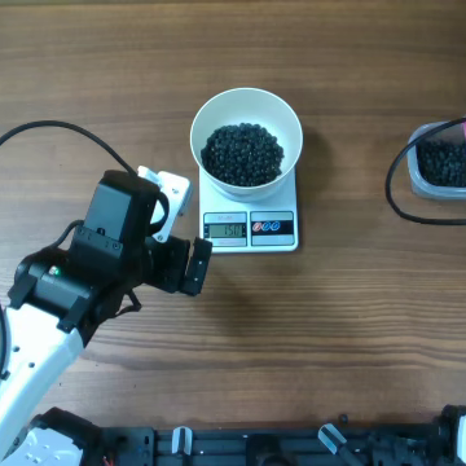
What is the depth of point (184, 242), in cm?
66.0
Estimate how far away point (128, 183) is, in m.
0.559
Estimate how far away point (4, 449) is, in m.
0.463
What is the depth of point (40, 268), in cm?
50.9
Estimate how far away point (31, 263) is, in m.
0.511
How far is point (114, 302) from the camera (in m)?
0.538
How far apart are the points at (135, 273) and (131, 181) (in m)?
0.098
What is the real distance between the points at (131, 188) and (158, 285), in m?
0.168
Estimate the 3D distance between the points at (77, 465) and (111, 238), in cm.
29.7
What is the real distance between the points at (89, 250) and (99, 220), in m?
0.031
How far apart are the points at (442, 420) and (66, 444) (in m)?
0.441
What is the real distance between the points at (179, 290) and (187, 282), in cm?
1.3
